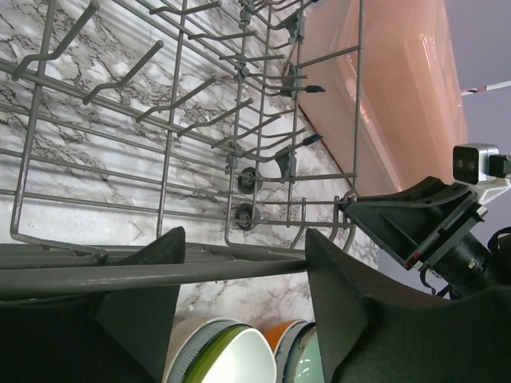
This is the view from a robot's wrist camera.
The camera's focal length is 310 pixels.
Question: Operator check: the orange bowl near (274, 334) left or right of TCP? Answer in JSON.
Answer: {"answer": "right"}

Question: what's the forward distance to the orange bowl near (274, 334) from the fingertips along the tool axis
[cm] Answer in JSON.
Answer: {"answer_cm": 3.8}

